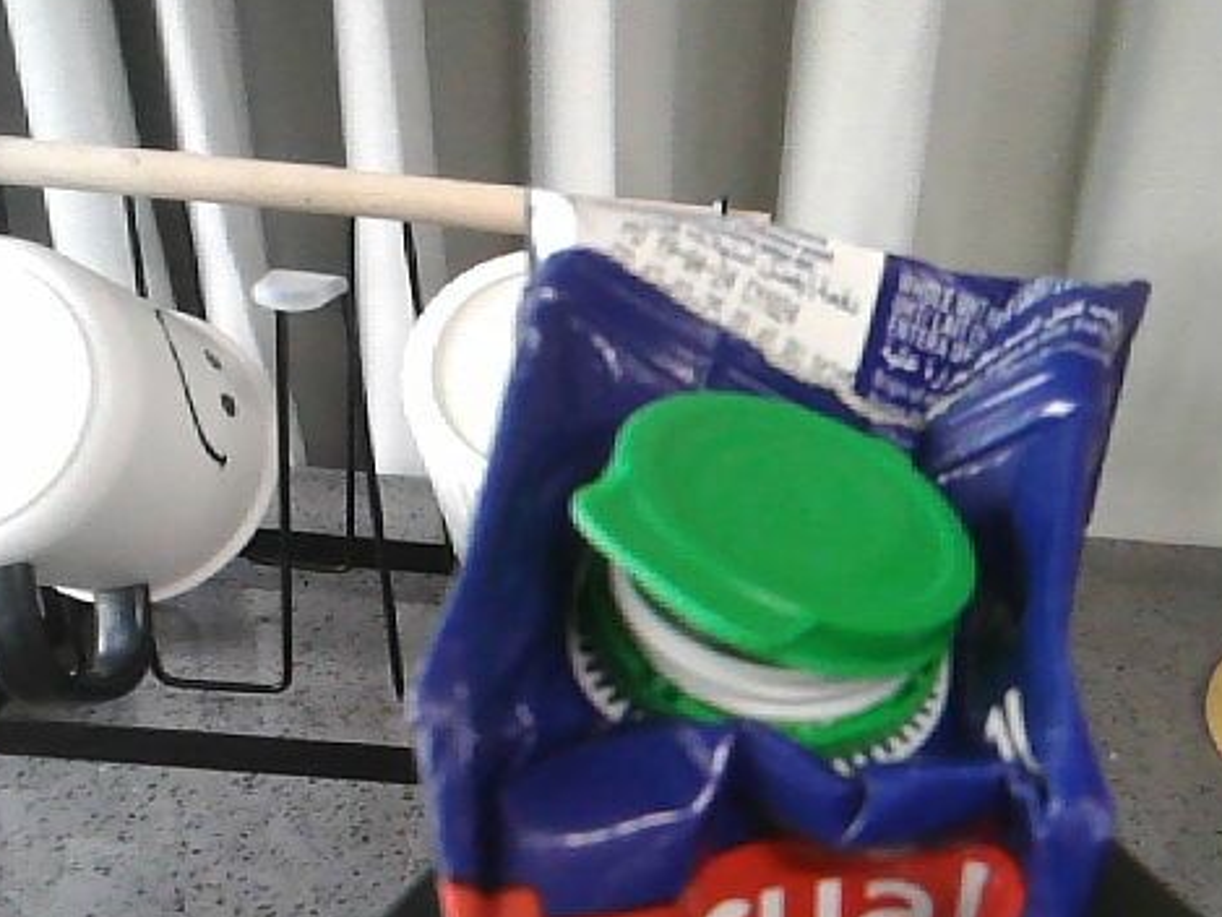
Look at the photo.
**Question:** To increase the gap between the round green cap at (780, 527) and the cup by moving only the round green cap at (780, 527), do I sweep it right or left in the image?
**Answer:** right

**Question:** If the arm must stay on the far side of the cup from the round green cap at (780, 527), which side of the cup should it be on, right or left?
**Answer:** left

